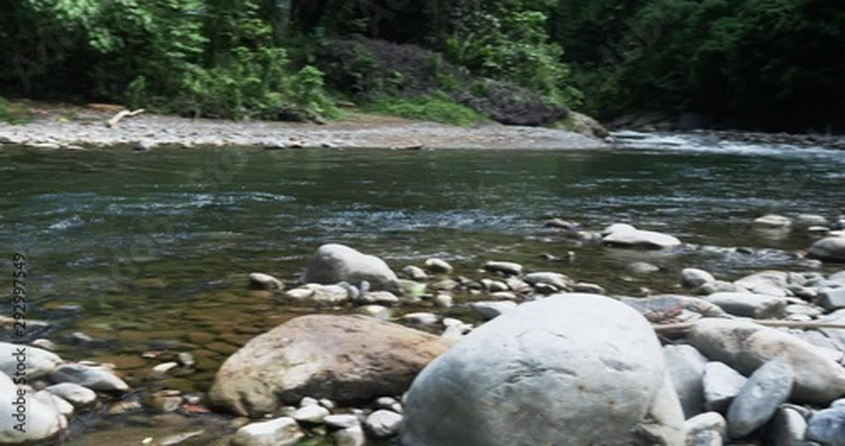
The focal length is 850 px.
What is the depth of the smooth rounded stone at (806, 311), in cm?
427.7
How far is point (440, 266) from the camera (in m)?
5.27
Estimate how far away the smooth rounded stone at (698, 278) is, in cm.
507.4
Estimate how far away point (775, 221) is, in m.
7.82
